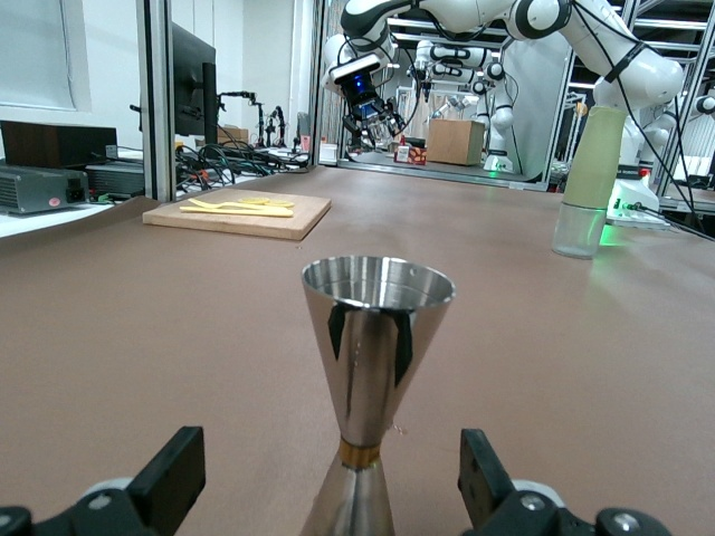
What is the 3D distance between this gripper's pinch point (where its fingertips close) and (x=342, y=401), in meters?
0.043

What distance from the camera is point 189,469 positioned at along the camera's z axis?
13.7 centimetres

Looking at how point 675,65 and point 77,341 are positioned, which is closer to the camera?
point 77,341

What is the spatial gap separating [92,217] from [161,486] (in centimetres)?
63.8

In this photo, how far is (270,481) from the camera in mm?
199

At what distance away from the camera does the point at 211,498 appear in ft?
0.611

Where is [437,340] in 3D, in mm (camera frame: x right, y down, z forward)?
(63, 56, 361)

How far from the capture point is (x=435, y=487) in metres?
0.205

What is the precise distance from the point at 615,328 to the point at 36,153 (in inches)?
34.27

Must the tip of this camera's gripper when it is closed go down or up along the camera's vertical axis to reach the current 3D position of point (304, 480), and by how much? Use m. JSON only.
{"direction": "down", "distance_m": 0.035}

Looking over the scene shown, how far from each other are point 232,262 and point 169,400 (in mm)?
269

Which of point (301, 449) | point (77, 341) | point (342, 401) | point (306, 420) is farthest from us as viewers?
point (77, 341)

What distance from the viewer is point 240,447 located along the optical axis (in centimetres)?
21.9

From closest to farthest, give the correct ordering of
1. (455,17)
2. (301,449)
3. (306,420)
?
(301,449) → (306,420) → (455,17)

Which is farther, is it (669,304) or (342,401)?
(669,304)

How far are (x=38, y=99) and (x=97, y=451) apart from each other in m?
3.278

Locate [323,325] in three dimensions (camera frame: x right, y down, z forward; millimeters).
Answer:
(-10, 14, 118)

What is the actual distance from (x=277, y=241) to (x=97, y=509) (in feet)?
1.740

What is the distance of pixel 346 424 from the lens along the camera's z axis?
5.35 inches

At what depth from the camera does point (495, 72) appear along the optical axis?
2.812 meters

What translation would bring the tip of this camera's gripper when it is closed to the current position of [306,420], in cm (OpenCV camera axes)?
(-2.1, 2.1, 8.0)

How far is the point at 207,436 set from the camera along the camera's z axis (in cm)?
22.3

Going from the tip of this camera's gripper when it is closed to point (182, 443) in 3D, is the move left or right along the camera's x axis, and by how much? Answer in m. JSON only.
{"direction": "left", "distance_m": 0.046}

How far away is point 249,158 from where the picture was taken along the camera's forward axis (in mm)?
1643

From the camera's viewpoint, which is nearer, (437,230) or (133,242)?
(133,242)

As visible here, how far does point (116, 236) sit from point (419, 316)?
0.563 m

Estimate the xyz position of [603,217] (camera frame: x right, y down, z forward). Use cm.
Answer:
(38.5, -8.9, 68.4)
